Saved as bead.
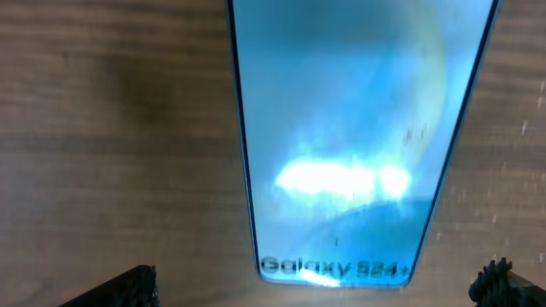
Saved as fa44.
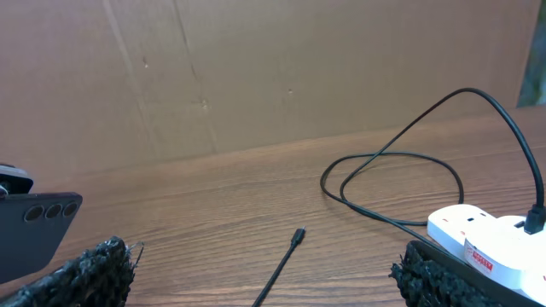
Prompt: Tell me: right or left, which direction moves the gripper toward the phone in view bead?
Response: right

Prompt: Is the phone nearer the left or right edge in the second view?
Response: left

